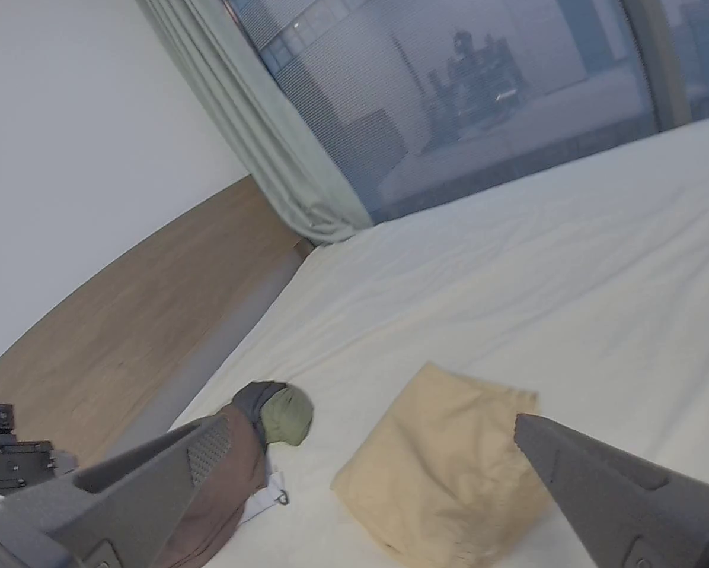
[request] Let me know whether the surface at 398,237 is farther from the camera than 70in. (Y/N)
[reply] N.
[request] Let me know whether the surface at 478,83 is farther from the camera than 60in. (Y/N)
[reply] N.
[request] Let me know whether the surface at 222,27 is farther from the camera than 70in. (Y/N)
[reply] N.
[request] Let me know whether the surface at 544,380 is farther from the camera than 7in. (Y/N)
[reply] Y.
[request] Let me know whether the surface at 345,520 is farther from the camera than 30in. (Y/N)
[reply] N.
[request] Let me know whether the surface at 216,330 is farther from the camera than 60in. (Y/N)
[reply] N.
